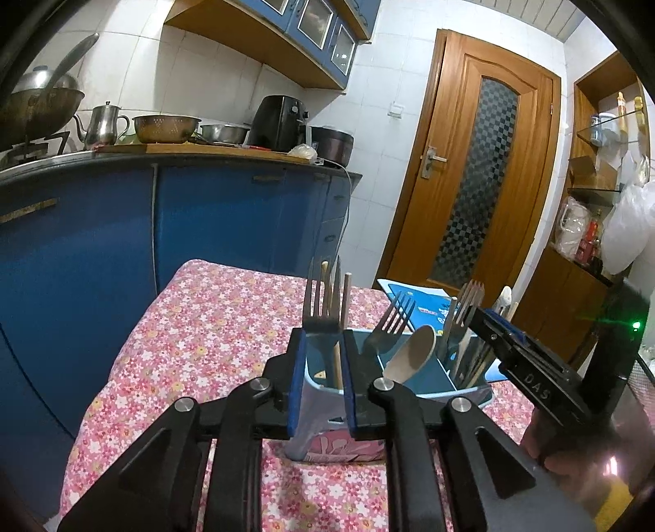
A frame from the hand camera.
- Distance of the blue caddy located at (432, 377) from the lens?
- about 19.9 cm
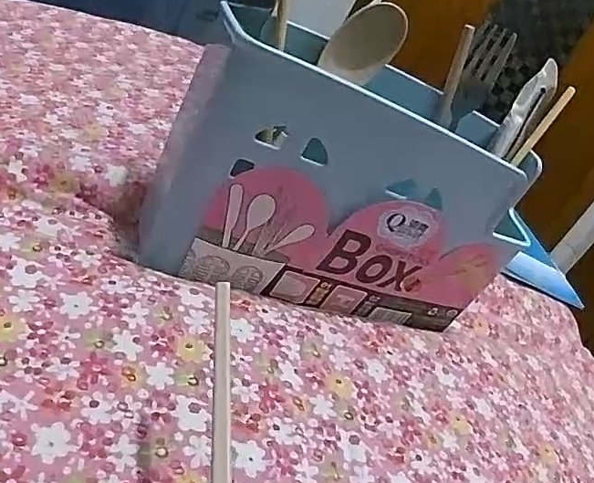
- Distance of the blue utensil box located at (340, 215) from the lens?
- about 24.0 cm
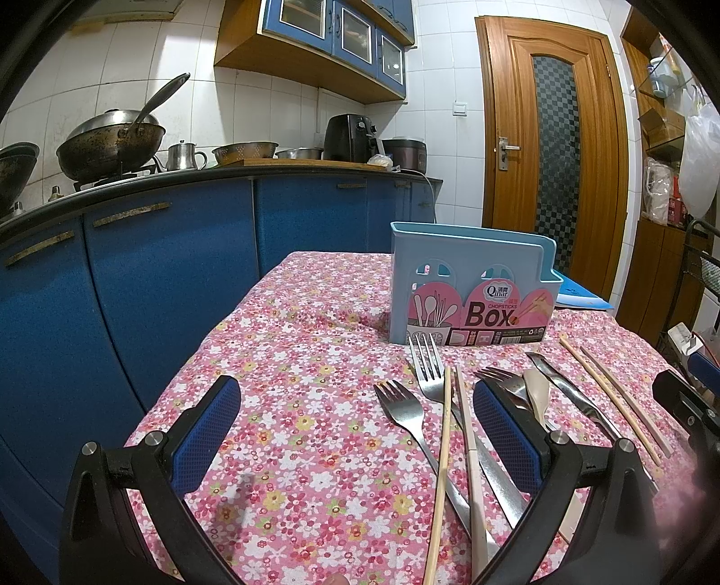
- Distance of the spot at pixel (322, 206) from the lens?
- about 75.6 cm
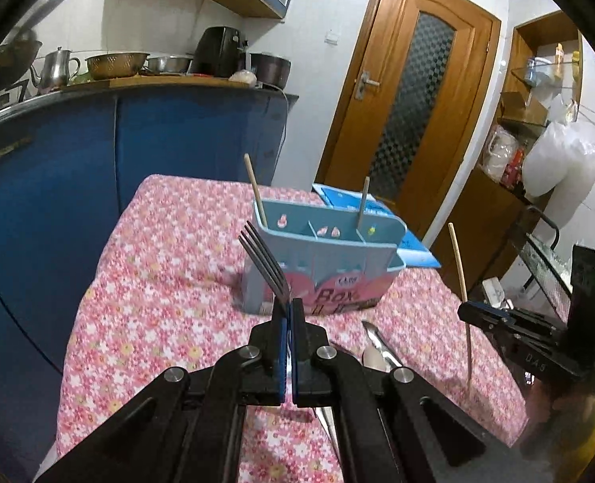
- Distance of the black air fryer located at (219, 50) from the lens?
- about 79.6 cm
